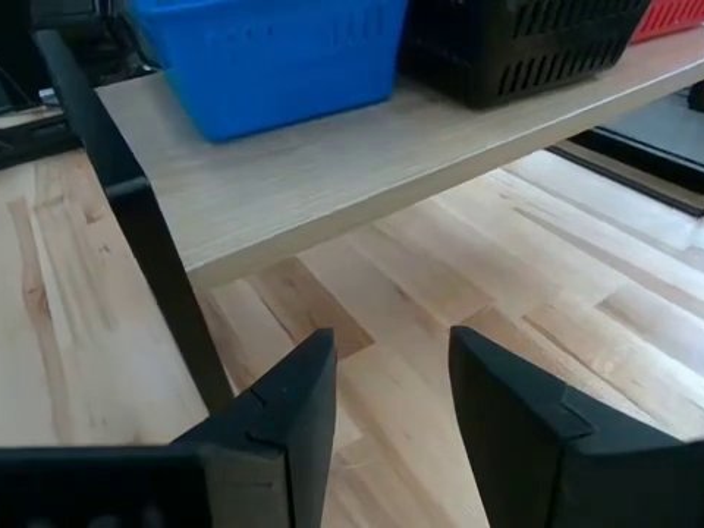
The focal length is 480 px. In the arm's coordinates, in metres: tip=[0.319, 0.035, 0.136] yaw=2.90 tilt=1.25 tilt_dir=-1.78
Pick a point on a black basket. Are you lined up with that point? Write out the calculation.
Black basket: at (493, 50)
Spot straight below the gripper: below the image
Gap right in the image ~ 0.048 m
Gap up in the image ~ 0.132 m
Image right, in the arm's axes = (cos(yaw), sin(yaw)) = (cos(2.90), sin(2.90)) = (-0.971, 0.239)
Image up, in the arm's axes = (-sin(yaw), cos(yaw)) = (-0.239, -0.971)
Move = gap right * image right + gap up * image up = 0.048 * (-0.971, 0.239) + 0.132 * (-0.239, -0.971) = (-0.078, -0.117) m
Target = tip + move = (0.319, 0.035) + (-0.078, -0.117) = (0.241, -0.082) m
Length of the move = sqrt((-0.078)**2 + (-0.117)**2) = 0.141 m
Lined up (within 0.02 m)? 0.141 >= 0.02, so no
